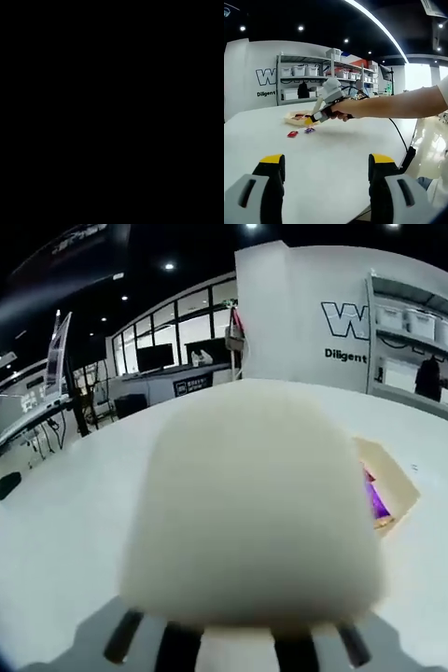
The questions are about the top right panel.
<question>How far is the purple packet at [309, 130] located from the red packet at [292, 134]? Give it in cm.</question>
<answer>Looks like 7.3 centimeters.</answer>
<question>Does the purple packet at [309, 130] or the surface at [251, 64] sit farther from the camera?</question>
<answer>The surface at [251, 64] sits farther back.</answer>
<question>what's the real distance the surface at [251, 64] to the white table at [328, 144]
Give it in cm.</question>
<answer>Looks like 286.8 centimeters.</answer>
<question>Work out how far the white table at [328, 144] is from the camera's viewpoint. Give it in cm.</question>
<answer>Its depth is about 29.2 centimeters.</answer>
<question>Measure how much further back the surface at [359, 106] is relative to the surface at [329, 195]. Give it in cm.</question>
<answer>17.5 centimeters farther.</answer>
<question>Tell me the distance between the camera and the red packet at [292, 134]. Give it in cm.</question>
<answer>It's about 33.2 centimeters away.</answer>
<question>Quick one: the surface at [254, 68] nearer the lens than the surface at [391, 52]? Return a boolean.</question>
<answer>True</answer>
<question>Give me the range from the camera to the surface at [284, 74]. Give it in cm.</question>
<answer>Somewhere near 194.2 centimeters.</answer>
